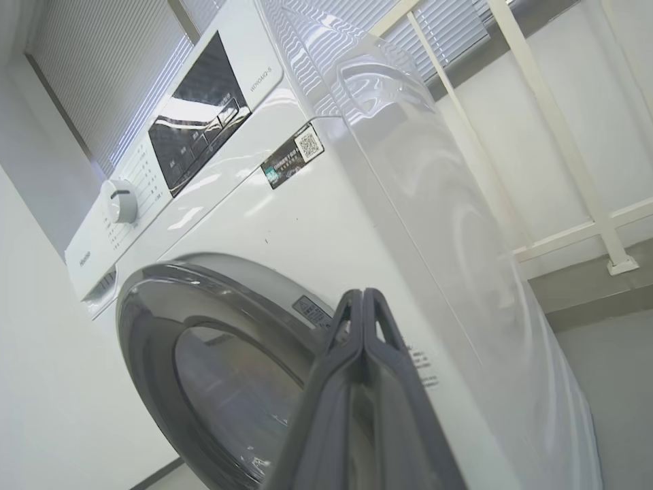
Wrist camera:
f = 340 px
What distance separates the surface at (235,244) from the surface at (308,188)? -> 106 mm
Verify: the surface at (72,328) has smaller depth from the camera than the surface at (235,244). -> no
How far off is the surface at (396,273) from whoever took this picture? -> 263 mm
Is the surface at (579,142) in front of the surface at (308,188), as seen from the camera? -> no
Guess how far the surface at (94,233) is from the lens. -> 495 mm
